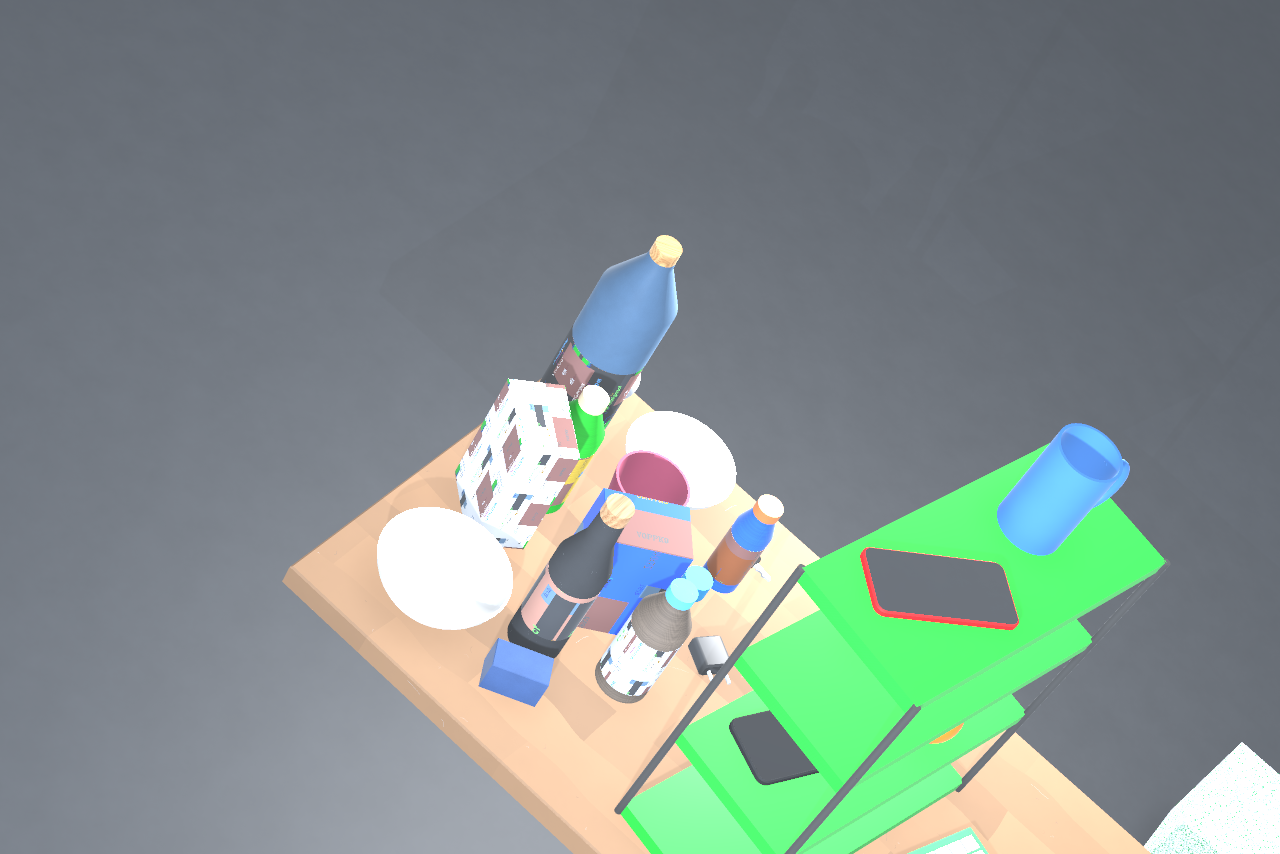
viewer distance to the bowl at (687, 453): 296 cm
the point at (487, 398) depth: 399 cm
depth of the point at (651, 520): 268 cm
